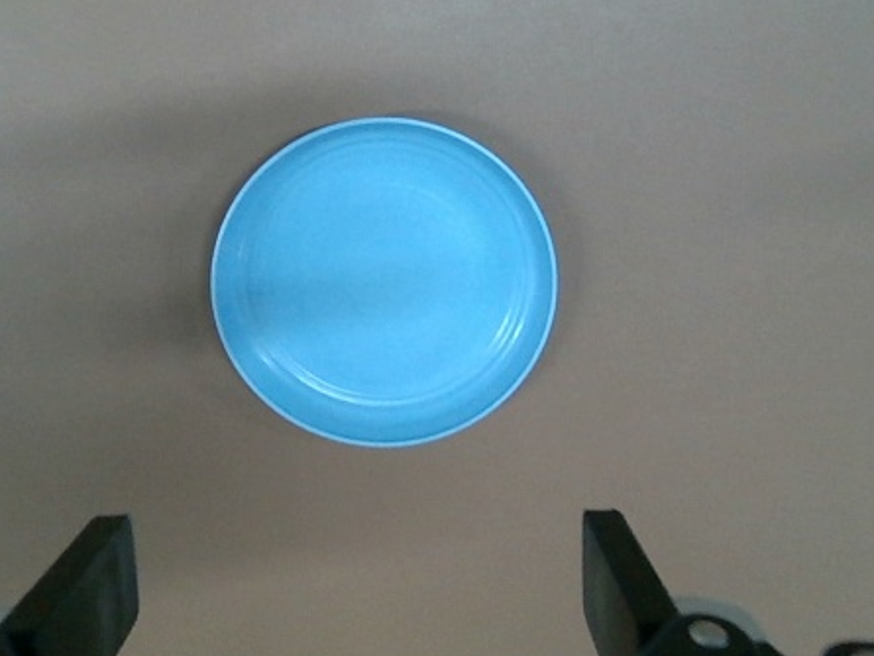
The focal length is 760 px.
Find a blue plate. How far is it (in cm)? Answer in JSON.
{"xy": [387, 281], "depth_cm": 45.4}
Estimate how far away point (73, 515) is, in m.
0.494
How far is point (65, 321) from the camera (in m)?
0.458
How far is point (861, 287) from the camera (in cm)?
47.0
